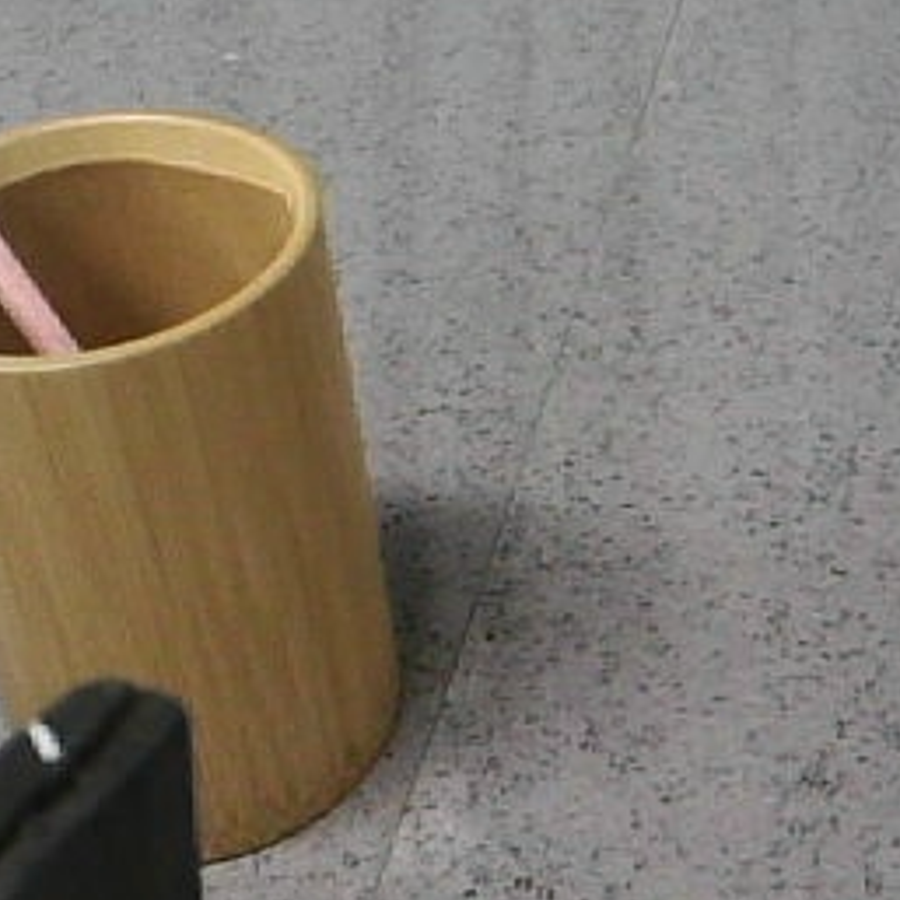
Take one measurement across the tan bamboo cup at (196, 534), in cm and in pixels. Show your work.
Physical size ≈ 15.0 cm
Edges: (37, 128), (308, 820)
Size in pixels = sqrt((308 - 37)^2 + (820 - 128)^2) = 743 px
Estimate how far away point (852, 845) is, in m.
0.351
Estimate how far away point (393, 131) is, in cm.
58.3
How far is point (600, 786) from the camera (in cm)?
36.4
